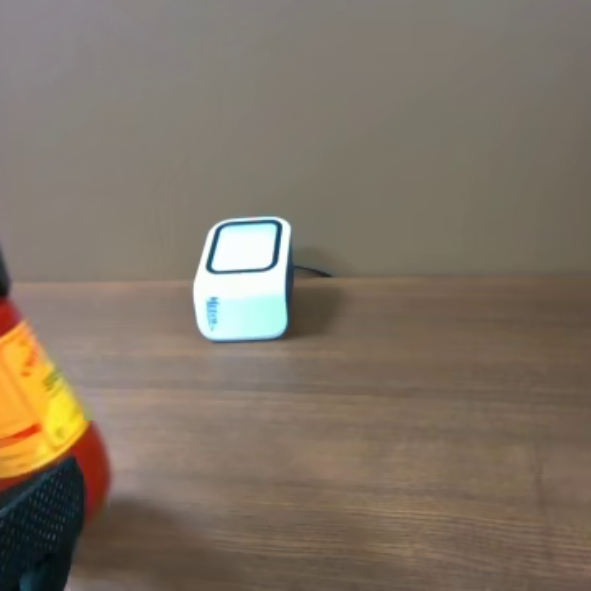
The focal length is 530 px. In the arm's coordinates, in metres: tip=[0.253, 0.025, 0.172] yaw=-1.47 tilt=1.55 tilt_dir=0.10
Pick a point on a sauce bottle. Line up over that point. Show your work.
Sauce bottle: pixel (15, 411)
Going straight down, the gripper lands: below the image
Gap right in the image ~ -0.165 m
Gap up in the image ~ 0.135 m
Image right, in the arm's axes = (cos(yaw), sin(yaw)) = (cos(-1.47), sin(-1.47)) = (0.101, -0.995)
Image up, in the arm's axes = (-sin(yaw), cos(yaw)) = (0.995, 0.101)
Move = gap right * image right + gap up * image up = -0.165 * (0.101, -0.995) + 0.135 * (0.995, 0.101) = (0.118, 0.178) m
Target = tip + move = (0.253, 0.025) + (0.118, 0.178) = (0.371, 0.203) m
Distance to move = sqrt(0.118**2 + 0.178**2) = 0.214 m
Lined up before the move (within 0.02 m)? 0.214 >= 0.02, so no
